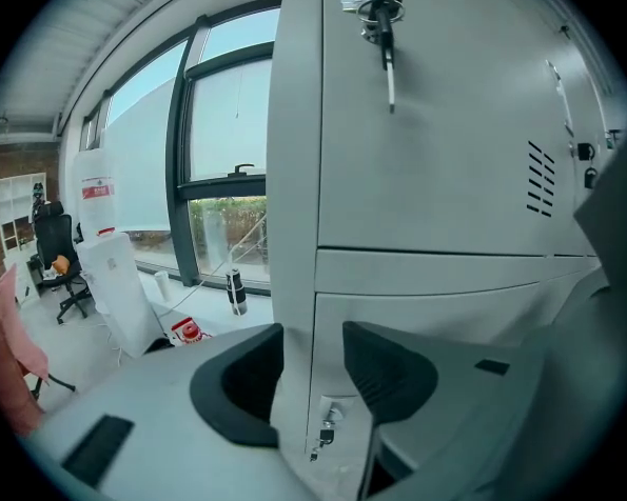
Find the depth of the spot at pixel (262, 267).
Roughly 0.947 m from the viewpoint.

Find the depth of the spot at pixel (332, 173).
Roughly 0.079 m from the viewpoint.

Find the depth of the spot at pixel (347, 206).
Roughly 0.085 m from the viewpoint.

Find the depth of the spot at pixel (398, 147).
Roughly 0.070 m from the viewpoint.

